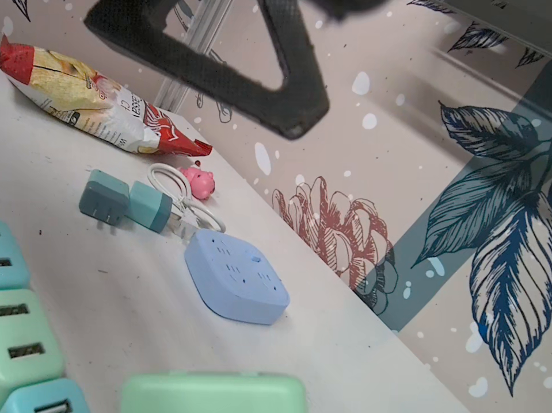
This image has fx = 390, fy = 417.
how much behind the point at (x=46, y=235) is the point at (x=463, y=114)
(in cm) Just the number. -> 32.5
From this vantage point, how far off is the point at (x=32, y=399) (cm)? Just the number. -> 11.1
What is the distance between the camera and the point at (x=223, y=182) (cm)? Just the number. -> 66.1
Does the point at (x=102, y=7) or the point at (x=389, y=201) sit farther from the camera? -> point at (x=389, y=201)
